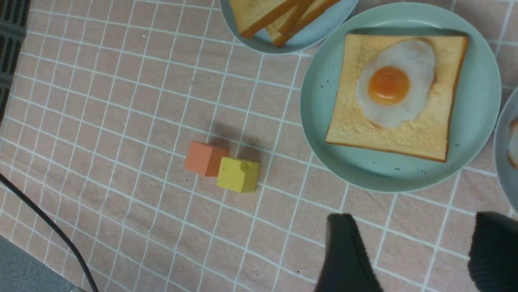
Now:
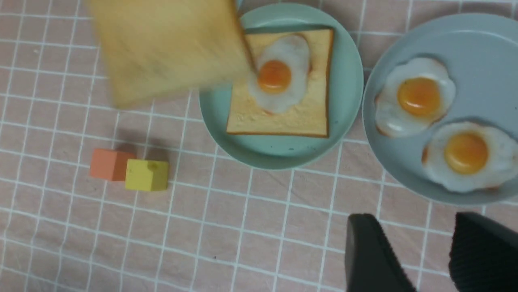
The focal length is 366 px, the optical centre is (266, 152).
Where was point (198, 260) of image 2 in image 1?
[279, 270]
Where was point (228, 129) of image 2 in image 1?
[327, 137]
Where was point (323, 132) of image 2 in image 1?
[441, 156]
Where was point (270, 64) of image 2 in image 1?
[386, 71]
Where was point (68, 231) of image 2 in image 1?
[157, 216]
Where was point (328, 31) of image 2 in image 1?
[461, 39]
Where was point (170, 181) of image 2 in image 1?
[260, 184]
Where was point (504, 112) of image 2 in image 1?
out of view
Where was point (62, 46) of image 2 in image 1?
[168, 33]
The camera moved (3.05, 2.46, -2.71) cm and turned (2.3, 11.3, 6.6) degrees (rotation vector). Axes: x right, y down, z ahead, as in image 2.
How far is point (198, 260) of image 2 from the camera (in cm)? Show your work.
In image 1: (279, 270)
Lens distortion: small
Without the rotation = (279, 270) rotated by (-2.3, -11.3, -6.6) degrees = (221, 289)
Disparity in y = 289 − 260 = 29 px
Pixels from centre = 289 − 152 = 137 px
Depth = (focal length × move down − pixels from centre × move ahead) / disparity = (366 × 2.46 − 137 × (-2.71)) / 29 = (900.36 − (-371.27)) / 29 = 1271.63 / 29 = 43.8 cm
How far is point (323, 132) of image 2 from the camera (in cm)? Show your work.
In image 1: (441, 156)
Lens distortion: small
Without the rotation = (441, 156) rotated by (-2.3, -11.3, -6.6) degrees = (359, 155)
Disparity in x = 359 − 323 = 36 px
Pixels from centre = 359 − 266 = 93 px
Depth = (focal length × move right − pixels from centre × move ahead) / disparity = (366 × 3.05 − 93 × (-2.71)) / 36 = (1116.3 − (-252.03)) / 36 = 1368.33 / 36 = 38.0 cm
